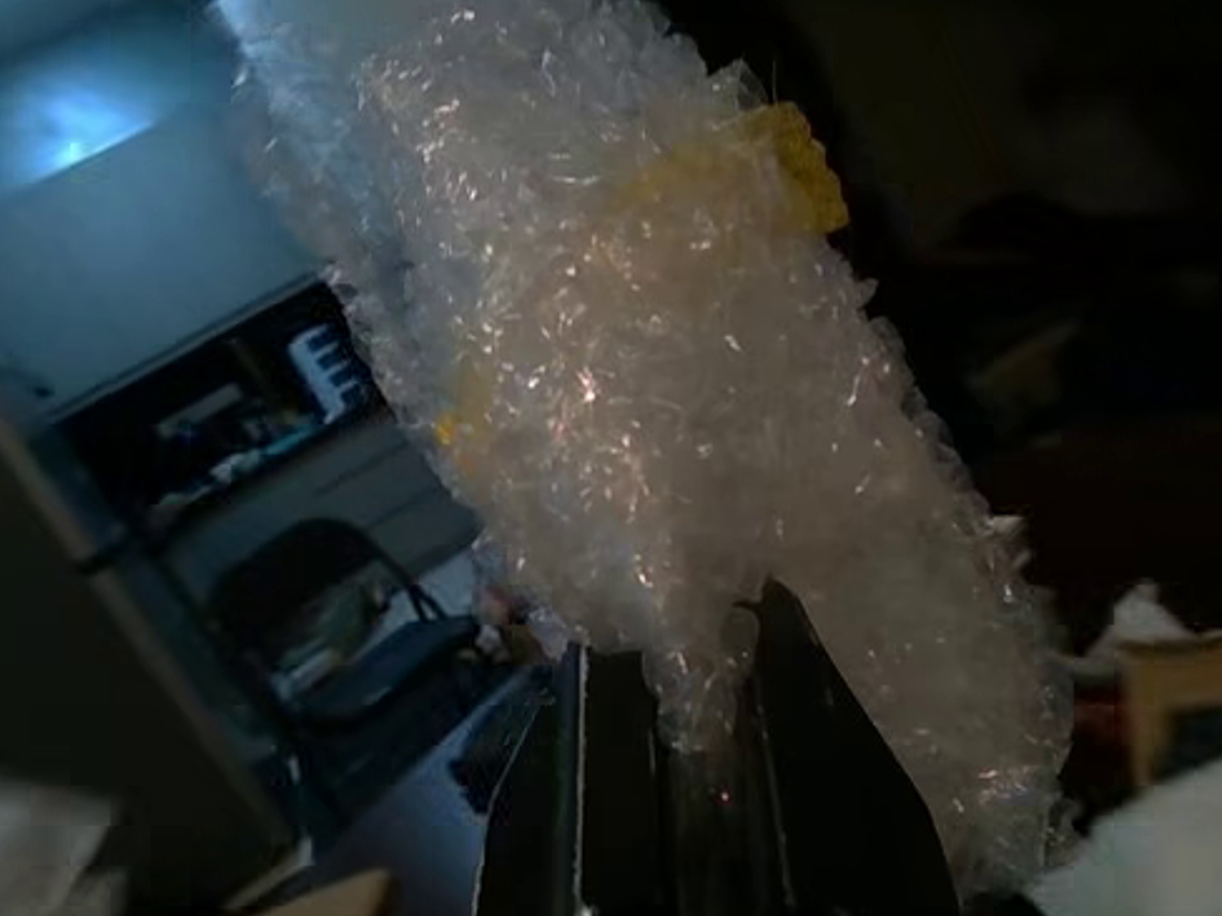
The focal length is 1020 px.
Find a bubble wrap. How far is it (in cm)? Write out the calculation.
Pixel: (568, 224)
Edges: (484, 524), (861, 313)
Size in the image = sqrt((861 - 484)^2 + (524 - 313)^2) = 432 px
True size: about 5.0 cm
Depth = focal length * true size / size in the image = 1020 * 5.0 / 432 = 11.8 cm
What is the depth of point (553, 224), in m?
0.109
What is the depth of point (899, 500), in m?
0.115
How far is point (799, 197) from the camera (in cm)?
12.0
